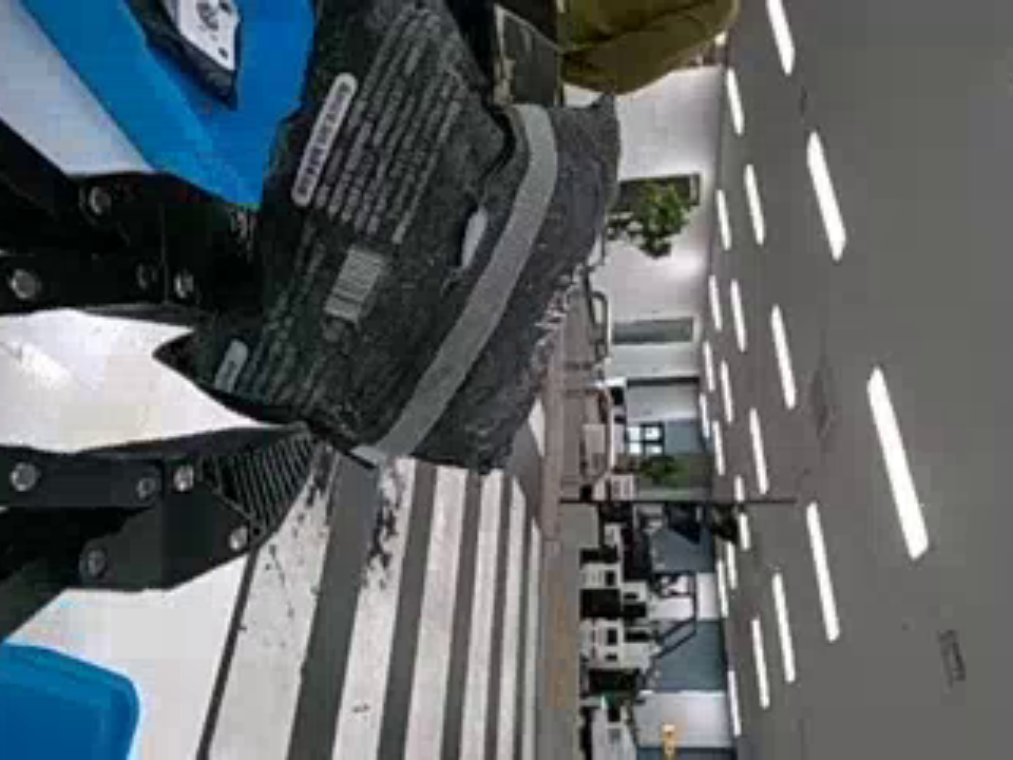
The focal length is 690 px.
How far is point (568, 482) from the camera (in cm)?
764.3
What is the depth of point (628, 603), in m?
9.754
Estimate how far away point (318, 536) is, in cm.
228.9
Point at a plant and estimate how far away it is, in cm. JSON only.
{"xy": [644, 226], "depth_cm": 935.9}
